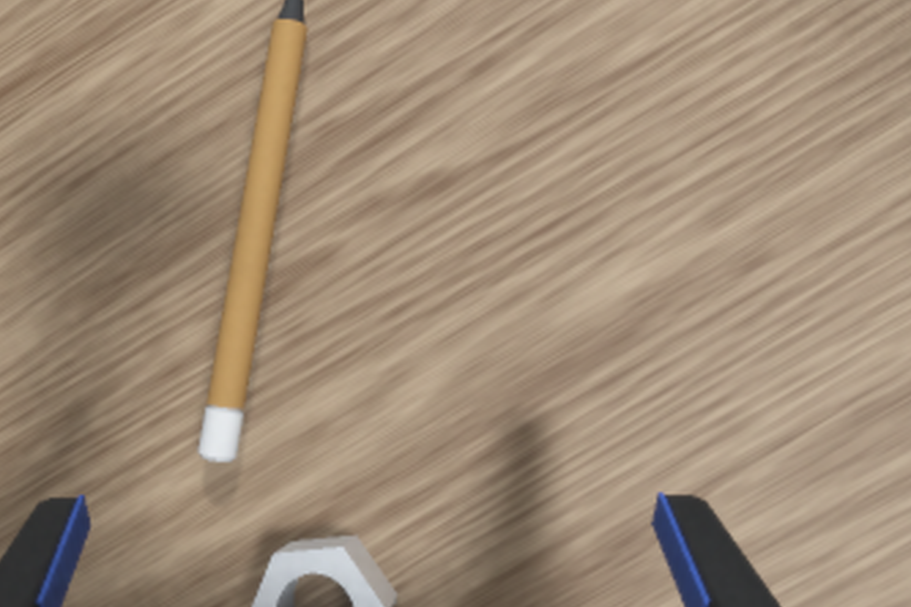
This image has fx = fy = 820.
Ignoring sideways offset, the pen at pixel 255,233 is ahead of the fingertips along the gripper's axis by 8 cm.
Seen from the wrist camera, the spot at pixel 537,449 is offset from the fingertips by 4 cm right.
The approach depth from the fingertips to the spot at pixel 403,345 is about 6 cm.
